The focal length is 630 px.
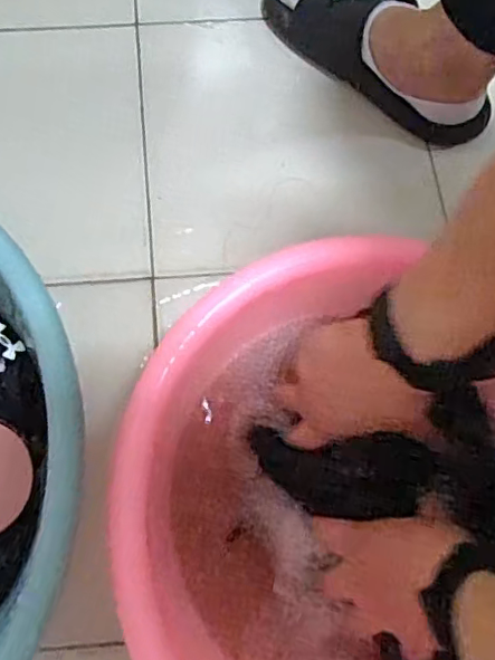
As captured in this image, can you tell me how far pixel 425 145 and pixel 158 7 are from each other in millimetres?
556

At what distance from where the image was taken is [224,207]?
62.8 cm

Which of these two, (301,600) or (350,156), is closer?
(301,600)

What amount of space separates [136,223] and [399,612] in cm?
38.6

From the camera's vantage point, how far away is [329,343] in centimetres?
49.4

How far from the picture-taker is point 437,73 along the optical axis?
0.58 m

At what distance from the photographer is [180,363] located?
47.8 cm

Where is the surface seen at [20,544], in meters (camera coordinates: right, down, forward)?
(-0.180, 0.165, 0.516)

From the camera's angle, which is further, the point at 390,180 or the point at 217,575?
the point at 390,180

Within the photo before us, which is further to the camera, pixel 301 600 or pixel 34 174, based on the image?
pixel 34 174

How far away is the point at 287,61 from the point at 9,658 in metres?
0.59

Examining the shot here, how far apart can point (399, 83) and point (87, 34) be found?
33.5 cm

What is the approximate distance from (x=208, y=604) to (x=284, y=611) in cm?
5.6

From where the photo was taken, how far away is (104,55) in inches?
24.83

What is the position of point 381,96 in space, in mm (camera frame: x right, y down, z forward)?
(141, -246, 654)

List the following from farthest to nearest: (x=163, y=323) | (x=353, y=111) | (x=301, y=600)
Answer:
(x=353, y=111)
(x=163, y=323)
(x=301, y=600)

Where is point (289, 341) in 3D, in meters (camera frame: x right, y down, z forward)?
(0.035, 0.007, 0.562)

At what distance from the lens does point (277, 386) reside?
21.89 inches

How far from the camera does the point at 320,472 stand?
52.3 cm

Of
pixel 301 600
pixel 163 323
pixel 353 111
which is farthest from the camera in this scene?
pixel 353 111

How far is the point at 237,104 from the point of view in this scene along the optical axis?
65.3 centimetres

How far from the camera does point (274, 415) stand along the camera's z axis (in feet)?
1.80

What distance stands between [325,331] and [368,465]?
106 millimetres
